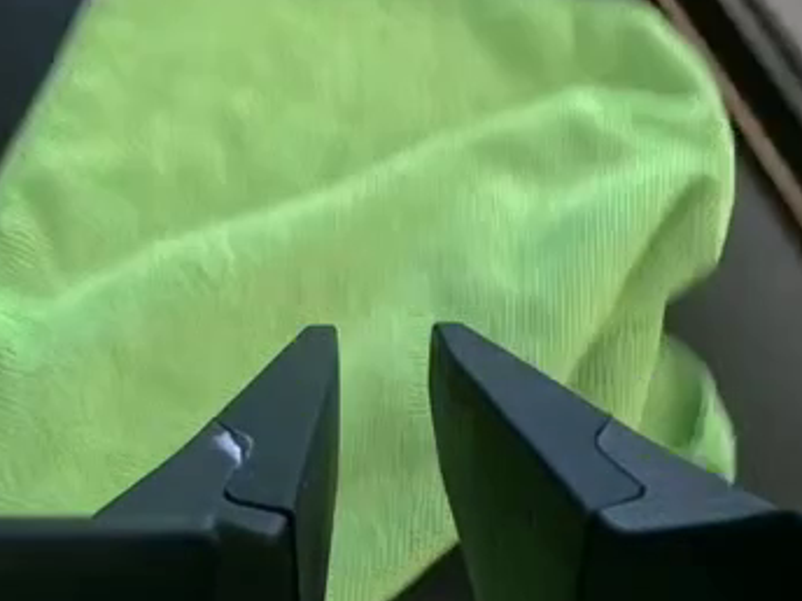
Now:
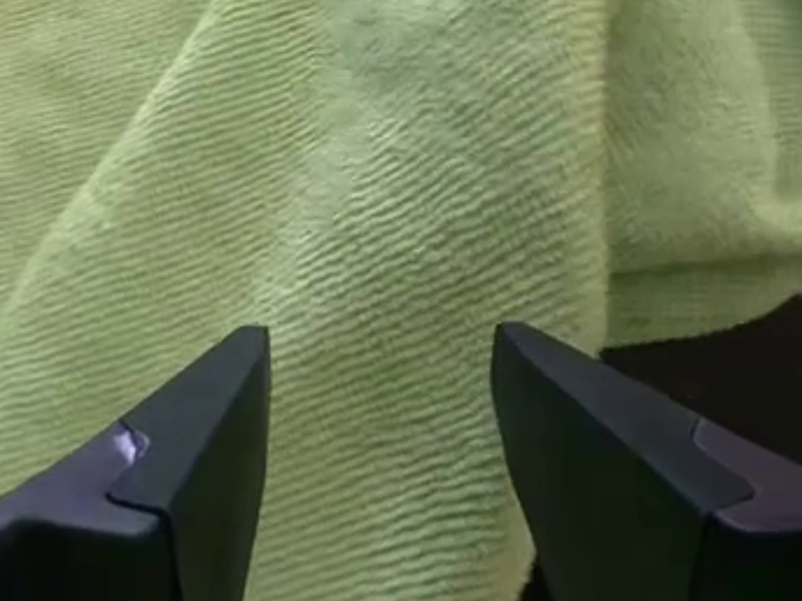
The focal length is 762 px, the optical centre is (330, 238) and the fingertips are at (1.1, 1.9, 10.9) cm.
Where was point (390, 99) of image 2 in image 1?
[445, 312]
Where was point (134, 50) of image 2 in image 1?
[294, 150]
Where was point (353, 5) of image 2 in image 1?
[453, 242]
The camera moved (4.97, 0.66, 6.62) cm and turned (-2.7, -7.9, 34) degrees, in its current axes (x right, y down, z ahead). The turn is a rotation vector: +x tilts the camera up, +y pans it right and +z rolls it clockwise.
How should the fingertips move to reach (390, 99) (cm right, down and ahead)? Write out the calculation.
In image 1: (445, 312)
Lens distortion: small
With the camera's turn undone = (445, 312) rotated by (2.7, 7.9, -34) degrees = (561, 169)
Parallax in x = 561 − 390 = 171 px
Pixels from centre = 561 − 330 = 231 px
Depth = (focal length × move right − pixels from centre × move ahead) / parallax = (762 × 4.97 − 231 × 6.62) / 171 = (3787.14 − 1529.22) / 171 = 2257.92 / 171 = 13.2 cm
Right of the camera = (x − centre x) × depth / focal length = (390 − 330) × 13.2 / 762 = 1.0 cm
Down from the camera = (y − centre y) × depth / focal length = (99 − 238) × 13.2 / 762 = -2.4 cm
From the fingertips = (right, down, depth) − fingertips = (1.0, -2.4, 13.2) − (1.1, 1.9, 10.9) = (-0.1, -4.3, 2.3) cm
Between the fingers? no
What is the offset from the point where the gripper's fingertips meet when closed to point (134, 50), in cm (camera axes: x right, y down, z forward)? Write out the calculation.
In image 1: (294, 150)
Lens distortion: small
With the camera's turn undone = (294, 150) rotated by (2.7, 7.9, -34) degrees = (340, 121)
Parallax in x = 340 − 134 = 206 px
Pixels from centre = 340 − 330 = 10 px
Depth = (focal length × move right − pixels from centre × move ahead) / parallax = (762 × 4.97 − 10 × 6.62) / 206 = (3787.14 − 66.2) / 206 = 3720.94 / 206 = 18.1 cm
Right of the camera = (x − centre x) × depth / focal length = (134 − 330) × 18.1 / 762 = -4.7 cm
Down from the camera = (y − centre y) × depth / focal length = (50 − 238) × 18.1 / 762 = -4.5 cm
From the fingertips = (right, down, depth) − fingertips = (-4.7, -4.5, 18.1) − (1.1, 1.9, 10.9) = (-5.8, -6.4, 7.2) cm
Between the fingers? no
